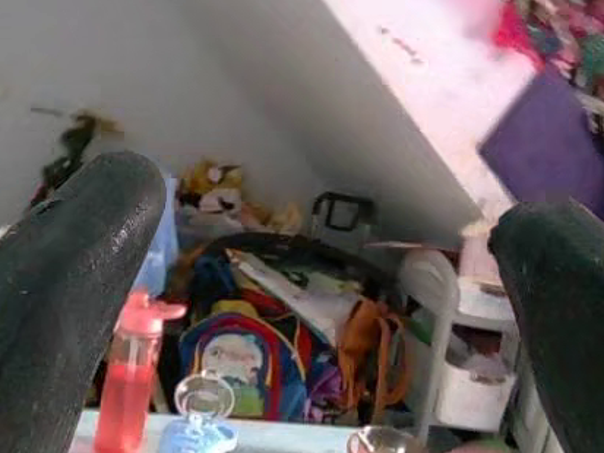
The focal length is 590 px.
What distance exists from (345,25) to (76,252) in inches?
51.46

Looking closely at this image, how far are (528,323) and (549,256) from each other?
0.012 m

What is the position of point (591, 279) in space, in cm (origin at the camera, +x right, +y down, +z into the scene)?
(3.7, 0.7, 7.9)

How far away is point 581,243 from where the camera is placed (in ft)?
0.277

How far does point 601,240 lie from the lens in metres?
0.085

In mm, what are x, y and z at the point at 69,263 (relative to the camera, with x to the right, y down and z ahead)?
(-28, 4, 69)

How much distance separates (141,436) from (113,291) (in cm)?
95.6

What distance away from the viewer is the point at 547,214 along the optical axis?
0.094m

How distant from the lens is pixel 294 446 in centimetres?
109.3

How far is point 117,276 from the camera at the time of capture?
0.267 feet

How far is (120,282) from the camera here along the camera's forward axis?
0.083 meters

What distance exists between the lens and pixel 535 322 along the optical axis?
0.091m

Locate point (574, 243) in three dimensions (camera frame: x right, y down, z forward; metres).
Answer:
(0.037, 0.002, 0.085)

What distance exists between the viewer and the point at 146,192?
0.097 metres

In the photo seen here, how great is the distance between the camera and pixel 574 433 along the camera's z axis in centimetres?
8.3
